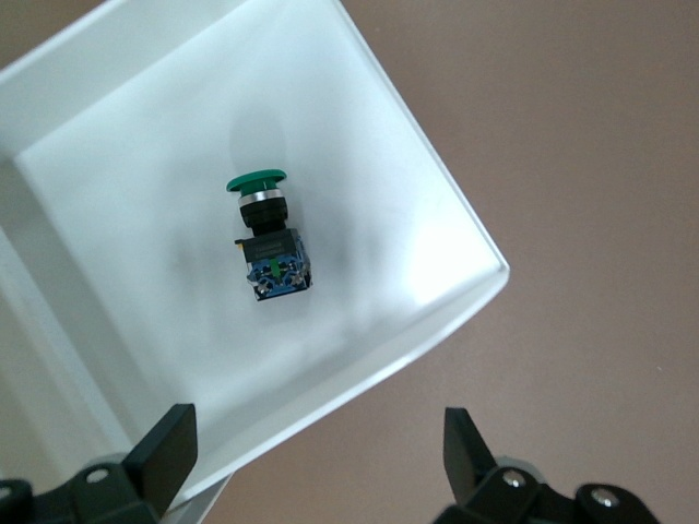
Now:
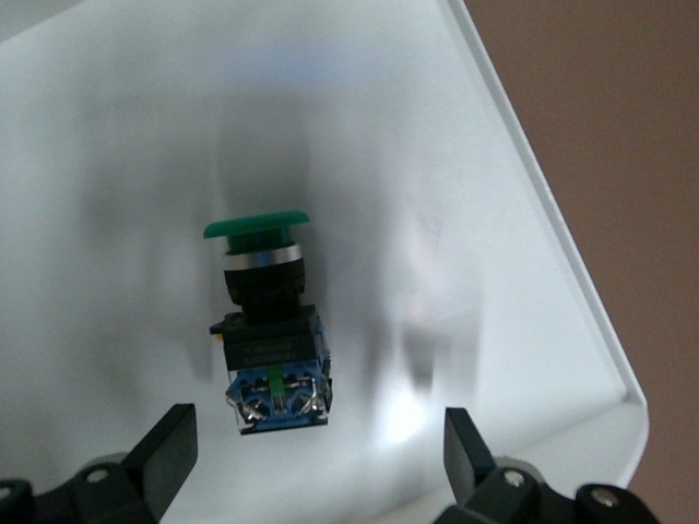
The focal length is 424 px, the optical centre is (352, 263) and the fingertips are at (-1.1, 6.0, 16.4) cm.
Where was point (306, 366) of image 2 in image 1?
[291, 256]
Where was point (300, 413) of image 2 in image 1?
[291, 285]
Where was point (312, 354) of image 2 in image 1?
[294, 248]
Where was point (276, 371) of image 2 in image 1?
[274, 261]
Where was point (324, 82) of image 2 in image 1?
[289, 97]
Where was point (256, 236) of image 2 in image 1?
[255, 183]
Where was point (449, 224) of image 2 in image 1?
[374, 172]
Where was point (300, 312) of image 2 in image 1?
[286, 229]
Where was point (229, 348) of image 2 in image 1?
[246, 250]
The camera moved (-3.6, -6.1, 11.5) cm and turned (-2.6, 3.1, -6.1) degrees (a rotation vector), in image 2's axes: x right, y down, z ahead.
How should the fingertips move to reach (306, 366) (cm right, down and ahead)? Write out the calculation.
In image 1: (291, 256)
Lens distortion: small
With the camera's turn undone = (291, 256) rotated by (2.6, -3.1, 6.1) degrees = (269, 229)
Disparity in y = 229 - 366 = -137 px
Pixels from centre = 229 - 263 = -34 px
Depth = (focal length * move down - pixels from centre * move ahead) / disparity = (424 * (-6.1) - (-34) * 11.5) / (-137) = (-2586.4 - (-391)) / (-137) = -2195.4 / (-137) = 16.0 cm
Right of the camera = (x - centre x) * depth / focal length = (306 - 352) * 16.0 / 424 = -1.7 cm
Down from the camera = (y - centre y) * depth / focal length = (366 - 263) * 16.0 / 424 = 3.9 cm
From the fingertips = (right, down, depth) - fingertips = (-1.7, 3.9, 16.0) - (-1.1, 6.0, 16.4) = (-0.6, -2.1, -0.4) cm
If I closed now, would that point be between the fingertips? no
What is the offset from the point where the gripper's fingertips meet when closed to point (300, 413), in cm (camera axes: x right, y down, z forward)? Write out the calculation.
In image 1: (291, 285)
Lens distortion: small
With the camera's turn undone = (291, 285) rotated by (2.6, -3.1, 6.1) degrees = (266, 258)
Disparity in y = 258 - 413 = -155 px
Pixels from centre = 258 - 263 = -5 px
Depth = (focal length * move down - pixels from centre * move ahead) / disparity = (424 * (-6.1) - (-5) * 11.5) / (-155) = (-2586.4 - (-57.5)) / (-155) = -2528.9 / (-155) = 16.3 cm
Right of the camera = (x - centre x) * depth / focal length = (300 - 352) * 16.3 / 424 = -2.0 cm
Down from the camera = (y - centre y) * depth / focal length = (413 - 263) * 16.3 / 424 = 5.8 cm
From the fingertips = (right, down, depth) - fingertips = (-2.0, 5.8, 16.3) - (-1.1, 6.0, 16.4) = (-0.9, -0.2, -0.1) cm
If I closed now, would that point be between the fingertips? yes
